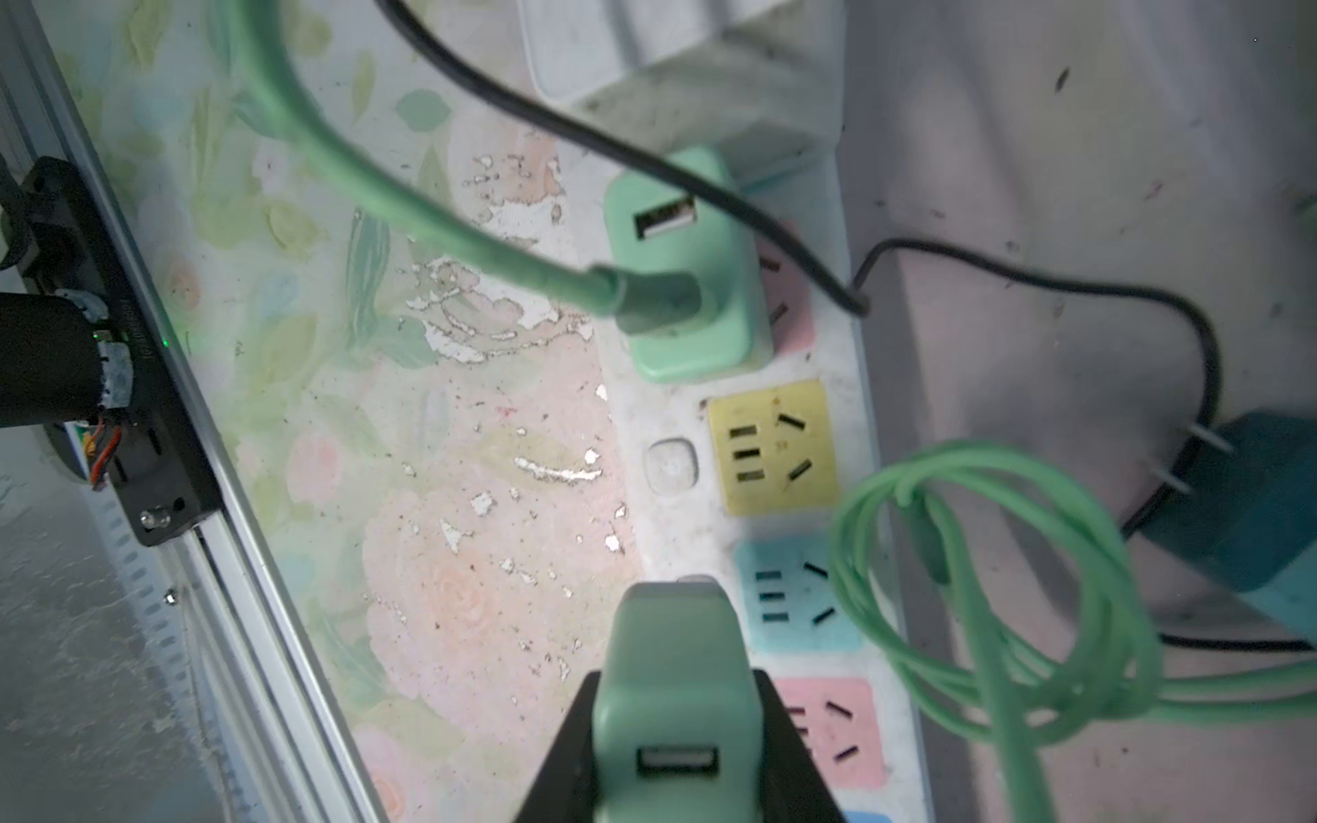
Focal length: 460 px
What width must the gripper clear to close on the yellow socket at x=774, y=444?
A: 6.0 cm B: 1.9 cm C: 3.4 cm D: 1.0 cm
Answer: C: 3.4 cm
How far does the pale green plug at x=673, y=669 lie from the point of view of this shot?
A: 7.5 cm B: 24.2 cm C: 16.3 cm D: 11.0 cm
Answer: A: 7.5 cm
